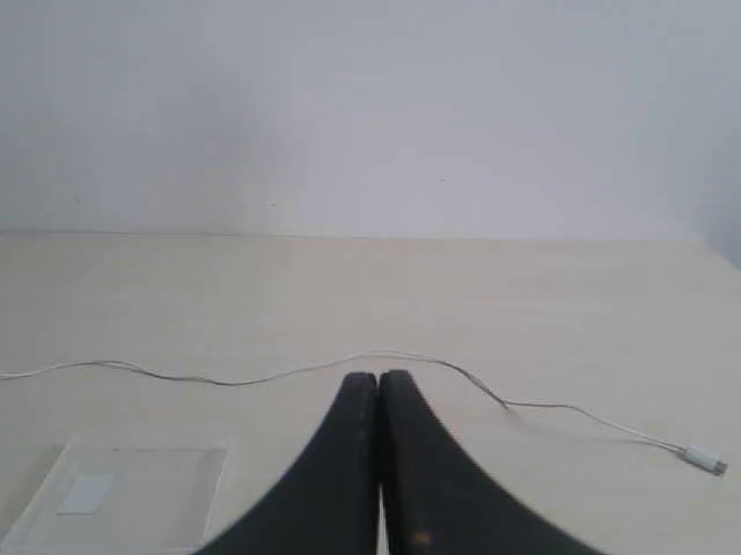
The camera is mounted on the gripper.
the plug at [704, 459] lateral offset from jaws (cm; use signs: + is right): +23.1
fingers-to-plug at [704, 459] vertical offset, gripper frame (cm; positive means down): +19.6
